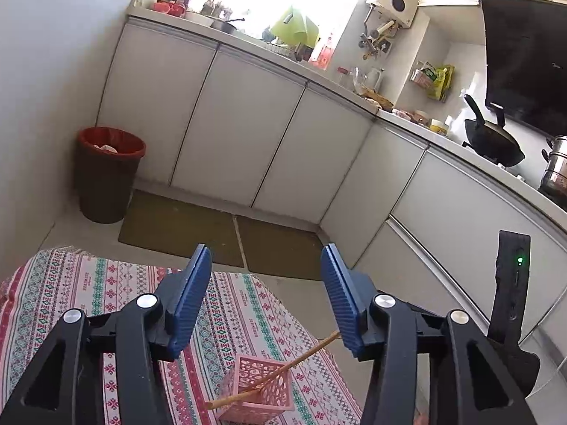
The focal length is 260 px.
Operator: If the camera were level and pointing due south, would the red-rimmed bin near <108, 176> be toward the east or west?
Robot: east
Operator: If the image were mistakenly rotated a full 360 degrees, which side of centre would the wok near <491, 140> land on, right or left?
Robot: right
